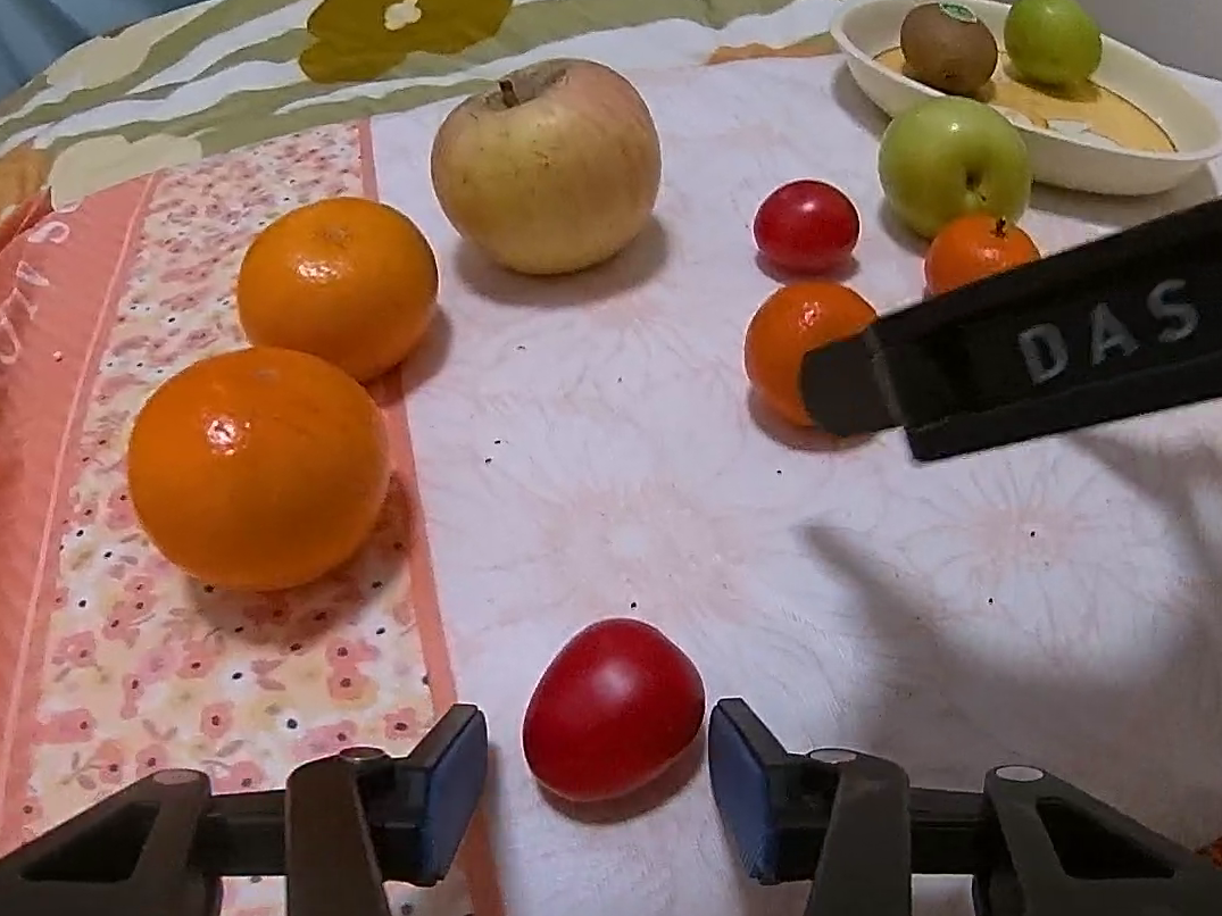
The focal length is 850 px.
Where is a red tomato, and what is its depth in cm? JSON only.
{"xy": [614, 709], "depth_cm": 14.3}
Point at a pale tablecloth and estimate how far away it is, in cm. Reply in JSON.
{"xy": [1012, 561], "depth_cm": 18.8}
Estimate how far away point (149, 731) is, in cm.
17.3
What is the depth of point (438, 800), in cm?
11.4
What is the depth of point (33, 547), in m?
0.21
